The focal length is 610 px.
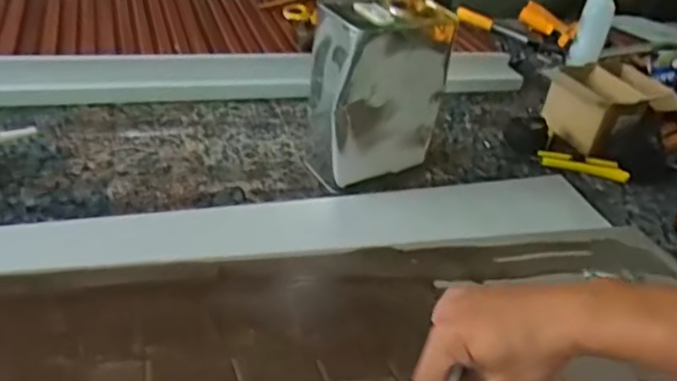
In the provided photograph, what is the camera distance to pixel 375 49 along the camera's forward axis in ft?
2.409

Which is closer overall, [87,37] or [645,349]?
[645,349]

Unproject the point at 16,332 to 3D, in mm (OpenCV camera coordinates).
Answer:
(-277, 122, 523)

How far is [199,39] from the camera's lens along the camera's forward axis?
3.594ft

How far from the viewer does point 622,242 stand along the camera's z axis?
2.671 ft

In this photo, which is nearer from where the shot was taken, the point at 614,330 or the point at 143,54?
the point at 614,330

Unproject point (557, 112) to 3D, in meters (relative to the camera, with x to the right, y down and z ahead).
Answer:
(0.377, -0.134, 1.065)

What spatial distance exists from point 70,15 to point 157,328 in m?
0.803

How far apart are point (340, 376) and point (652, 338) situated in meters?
0.262

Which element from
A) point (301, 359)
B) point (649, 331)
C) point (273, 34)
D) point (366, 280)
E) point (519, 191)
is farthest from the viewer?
point (273, 34)

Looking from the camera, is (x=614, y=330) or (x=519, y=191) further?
(x=519, y=191)

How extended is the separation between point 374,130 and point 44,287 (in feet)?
1.451

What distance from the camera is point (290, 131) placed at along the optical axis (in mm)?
988

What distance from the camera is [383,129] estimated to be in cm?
83.1

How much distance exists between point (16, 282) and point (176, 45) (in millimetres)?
572

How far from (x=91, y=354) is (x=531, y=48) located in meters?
1.227

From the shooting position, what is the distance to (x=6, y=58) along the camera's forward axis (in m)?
0.958

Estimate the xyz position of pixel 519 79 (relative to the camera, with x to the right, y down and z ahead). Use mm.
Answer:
(363, -222, 1246)

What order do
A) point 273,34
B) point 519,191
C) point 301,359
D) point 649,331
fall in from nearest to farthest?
point 649,331
point 301,359
point 519,191
point 273,34

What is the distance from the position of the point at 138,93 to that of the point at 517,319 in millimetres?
782

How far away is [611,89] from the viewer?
1051 mm

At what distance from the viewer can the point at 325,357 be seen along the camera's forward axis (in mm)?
549

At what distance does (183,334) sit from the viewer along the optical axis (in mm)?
550
